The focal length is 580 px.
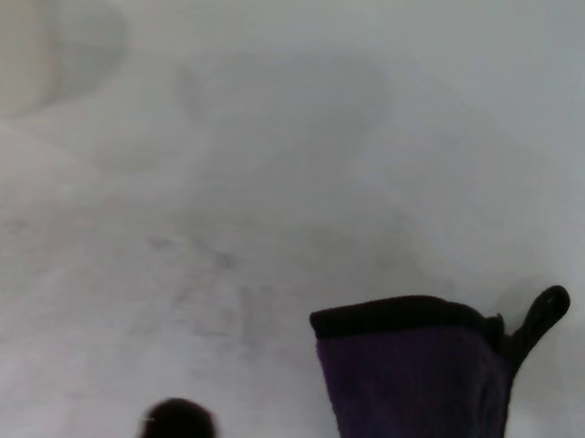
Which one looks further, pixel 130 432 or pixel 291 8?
pixel 291 8

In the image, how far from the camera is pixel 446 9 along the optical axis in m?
0.351

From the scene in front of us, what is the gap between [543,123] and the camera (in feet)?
1.037

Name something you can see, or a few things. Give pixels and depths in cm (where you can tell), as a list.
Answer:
- stain [224, 260]: 28.8 cm
- rag [412, 381]

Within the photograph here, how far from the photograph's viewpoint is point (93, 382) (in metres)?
0.265

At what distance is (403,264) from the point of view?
0.934 feet

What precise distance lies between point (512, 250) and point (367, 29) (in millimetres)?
155

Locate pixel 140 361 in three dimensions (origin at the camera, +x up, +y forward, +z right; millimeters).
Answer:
(-66, 268, -70)

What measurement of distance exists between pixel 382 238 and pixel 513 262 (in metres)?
0.064

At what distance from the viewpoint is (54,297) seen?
28.2cm

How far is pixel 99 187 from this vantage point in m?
0.306

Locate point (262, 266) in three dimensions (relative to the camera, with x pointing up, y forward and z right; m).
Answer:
(-0.023, 0.286, -0.015)

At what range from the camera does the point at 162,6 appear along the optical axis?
13.99 inches

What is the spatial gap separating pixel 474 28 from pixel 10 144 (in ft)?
0.890

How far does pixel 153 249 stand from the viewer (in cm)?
29.1

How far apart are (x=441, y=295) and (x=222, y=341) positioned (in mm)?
106
